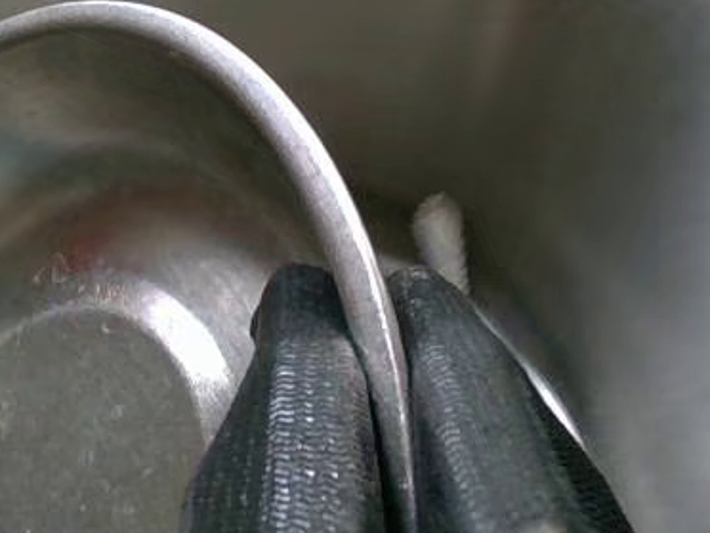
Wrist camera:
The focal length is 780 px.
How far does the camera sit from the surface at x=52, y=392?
6.0 in
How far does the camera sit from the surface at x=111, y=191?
6.1 in
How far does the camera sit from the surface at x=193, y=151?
5.4 in
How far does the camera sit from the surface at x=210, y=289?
5.4 in
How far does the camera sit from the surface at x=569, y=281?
12.6 in
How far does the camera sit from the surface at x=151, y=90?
5.2 in
